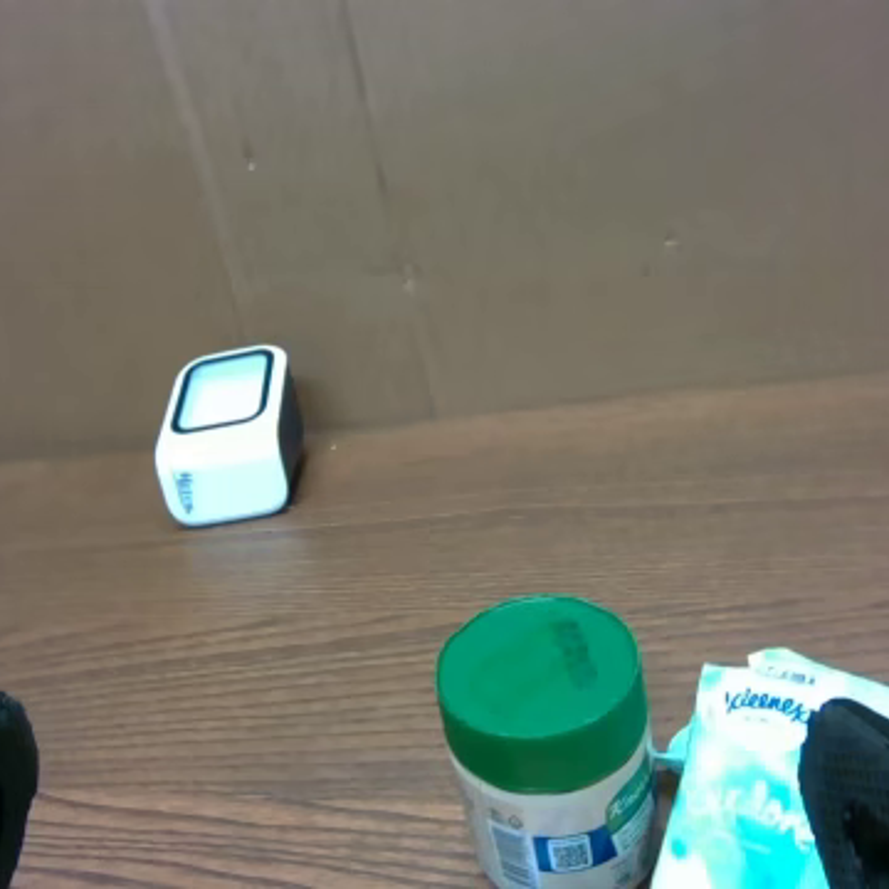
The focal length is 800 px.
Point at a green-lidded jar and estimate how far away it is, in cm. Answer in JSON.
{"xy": [542, 695], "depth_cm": 23.8}
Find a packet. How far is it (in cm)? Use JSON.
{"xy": [739, 838], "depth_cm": 23.3}
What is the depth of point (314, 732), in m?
0.361
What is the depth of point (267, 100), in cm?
58.0
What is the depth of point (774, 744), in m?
0.243
